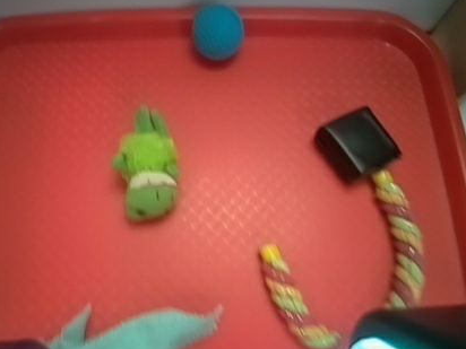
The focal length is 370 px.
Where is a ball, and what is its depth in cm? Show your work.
Location: (216, 23)
Opposite edges: (218, 5), (218, 60)
Size in pixels = 60 - 5 = 55 px
Real size ~ 4.3 cm
Distance from the camera = focal length * real size / size in pixels = 370 * 4.3 / 55 = 28.9 cm
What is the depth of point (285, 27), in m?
0.311
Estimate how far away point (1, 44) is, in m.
0.303
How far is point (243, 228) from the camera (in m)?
0.272
